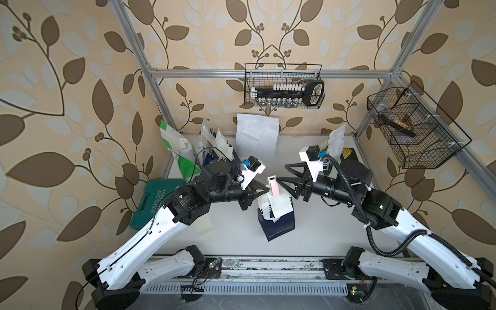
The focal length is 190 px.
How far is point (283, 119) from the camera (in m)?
1.177
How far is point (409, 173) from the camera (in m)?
0.878
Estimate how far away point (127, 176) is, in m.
0.807
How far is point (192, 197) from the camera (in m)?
0.468
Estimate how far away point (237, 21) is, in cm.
78.8
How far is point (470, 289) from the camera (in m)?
0.379
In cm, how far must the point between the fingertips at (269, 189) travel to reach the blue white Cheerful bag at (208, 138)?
45.4
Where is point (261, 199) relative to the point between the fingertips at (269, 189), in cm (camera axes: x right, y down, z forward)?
-2.3, 3.2, 0.9
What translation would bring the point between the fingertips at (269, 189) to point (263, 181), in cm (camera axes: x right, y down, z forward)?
-2.0, -2.9, -2.0
